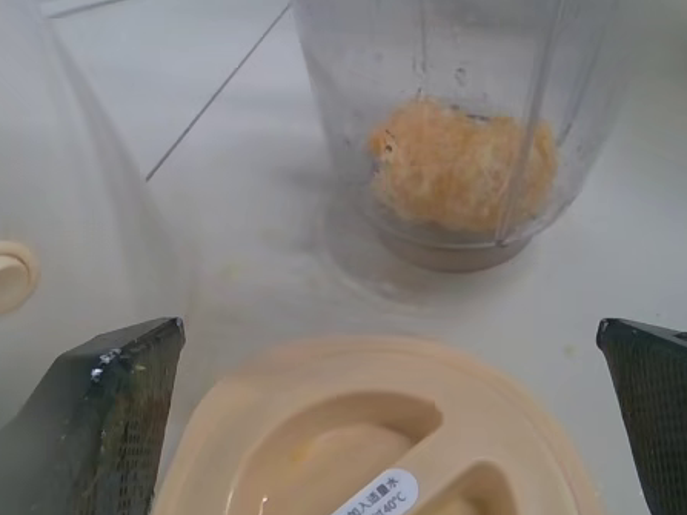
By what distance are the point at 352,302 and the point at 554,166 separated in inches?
3.56

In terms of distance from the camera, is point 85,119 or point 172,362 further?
point 85,119

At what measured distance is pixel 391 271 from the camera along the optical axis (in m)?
0.252

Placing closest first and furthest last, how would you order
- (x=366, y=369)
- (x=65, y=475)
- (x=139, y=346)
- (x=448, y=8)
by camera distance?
(x=65, y=475)
(x=139, y=346)
(x=448, y=8)
(x=366, y=369)

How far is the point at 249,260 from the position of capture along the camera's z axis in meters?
0.262

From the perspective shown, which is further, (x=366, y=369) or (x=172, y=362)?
(x=366, y=369)

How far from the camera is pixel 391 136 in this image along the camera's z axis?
19.5 cm

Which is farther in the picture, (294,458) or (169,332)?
(294,458)

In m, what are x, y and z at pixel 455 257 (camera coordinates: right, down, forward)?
(0.044, 0.000, 0.238)

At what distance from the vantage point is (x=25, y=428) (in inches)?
2.37

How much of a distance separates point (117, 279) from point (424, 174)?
10.5 centimetres

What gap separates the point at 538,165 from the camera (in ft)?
0.661

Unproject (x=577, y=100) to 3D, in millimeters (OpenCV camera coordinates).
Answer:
(70, -47, 185)

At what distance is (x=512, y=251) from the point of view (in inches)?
9.72

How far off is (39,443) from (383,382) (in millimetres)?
138

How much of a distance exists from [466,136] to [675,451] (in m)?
0.123

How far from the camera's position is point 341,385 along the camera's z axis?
0.188m

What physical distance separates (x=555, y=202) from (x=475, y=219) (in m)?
0.038

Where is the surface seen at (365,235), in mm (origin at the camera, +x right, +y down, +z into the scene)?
(9, -10, 267)

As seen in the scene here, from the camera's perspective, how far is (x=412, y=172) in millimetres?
202

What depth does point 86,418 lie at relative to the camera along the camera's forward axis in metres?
0.062

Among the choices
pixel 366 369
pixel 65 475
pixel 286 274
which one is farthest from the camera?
pixel 286 274

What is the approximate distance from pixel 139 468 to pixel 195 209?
0.728 ft
